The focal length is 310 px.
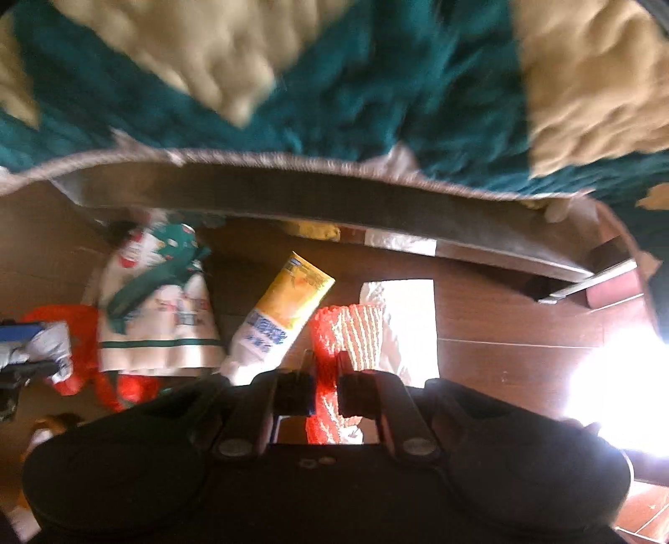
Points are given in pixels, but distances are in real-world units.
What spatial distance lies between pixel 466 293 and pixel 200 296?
29.4cm

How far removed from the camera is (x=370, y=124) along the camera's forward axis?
0.372 ft

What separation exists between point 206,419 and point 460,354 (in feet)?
1.042

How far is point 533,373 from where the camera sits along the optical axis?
1.065 ft

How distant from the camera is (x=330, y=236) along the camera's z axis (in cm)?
27.3

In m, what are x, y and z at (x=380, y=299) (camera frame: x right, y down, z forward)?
(0.054, 0.017, 0.312)

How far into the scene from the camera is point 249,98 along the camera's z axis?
3.96 inches

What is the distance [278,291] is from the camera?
0.947ft

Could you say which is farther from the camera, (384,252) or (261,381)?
(384,252)

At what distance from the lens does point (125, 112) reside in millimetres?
101

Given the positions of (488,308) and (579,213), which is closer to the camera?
(579,213)

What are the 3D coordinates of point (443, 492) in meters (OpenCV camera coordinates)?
(0.021, 0.037, 0.043)

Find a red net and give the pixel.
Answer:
(334, 335)

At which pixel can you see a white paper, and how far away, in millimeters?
(409, 318), 313 millimeters

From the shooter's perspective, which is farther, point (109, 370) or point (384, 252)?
point (384, 252)

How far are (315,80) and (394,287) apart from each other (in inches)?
9.73

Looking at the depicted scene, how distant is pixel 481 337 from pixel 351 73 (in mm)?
326

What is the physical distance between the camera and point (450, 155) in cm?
12.5

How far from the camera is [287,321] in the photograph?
11.16 inches
